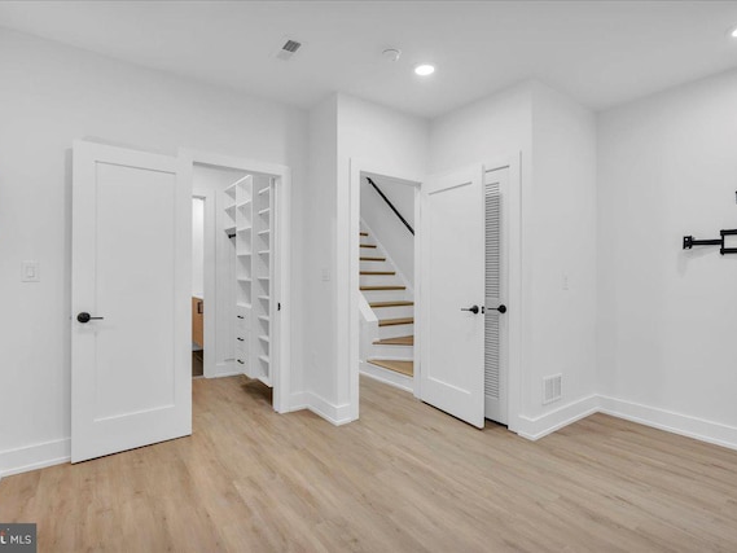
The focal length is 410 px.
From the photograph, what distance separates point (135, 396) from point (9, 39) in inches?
90.9

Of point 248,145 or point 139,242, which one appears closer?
point 139,242

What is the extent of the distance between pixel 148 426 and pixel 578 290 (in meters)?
3.43

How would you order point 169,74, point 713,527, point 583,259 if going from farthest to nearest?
point 583,259 > point 169,74 > point 713,527

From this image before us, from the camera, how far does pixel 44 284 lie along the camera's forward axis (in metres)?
2.49

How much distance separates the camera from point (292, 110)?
355 centimetres

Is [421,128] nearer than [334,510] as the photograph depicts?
No

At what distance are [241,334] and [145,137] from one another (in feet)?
7.39

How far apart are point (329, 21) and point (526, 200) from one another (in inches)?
71.2

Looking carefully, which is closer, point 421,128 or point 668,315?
point 668,315

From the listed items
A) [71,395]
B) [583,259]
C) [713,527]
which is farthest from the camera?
[583,259]

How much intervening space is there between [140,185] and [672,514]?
11.8 feet

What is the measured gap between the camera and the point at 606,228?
3556mm

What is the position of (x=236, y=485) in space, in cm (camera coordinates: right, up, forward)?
(-74, -117, 229)

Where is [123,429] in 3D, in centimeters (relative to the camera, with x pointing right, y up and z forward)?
(-160, -100, 266)

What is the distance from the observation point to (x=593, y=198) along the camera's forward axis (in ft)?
11.8

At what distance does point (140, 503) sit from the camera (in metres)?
2.10

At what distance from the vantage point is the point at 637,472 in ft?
8.22

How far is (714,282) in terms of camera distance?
9.78 feet

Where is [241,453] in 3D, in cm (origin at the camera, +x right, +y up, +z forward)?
(-83, -117, 268)

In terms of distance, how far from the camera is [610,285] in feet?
11.6

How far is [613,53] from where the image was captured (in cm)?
269

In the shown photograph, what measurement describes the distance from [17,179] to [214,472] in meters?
2.10
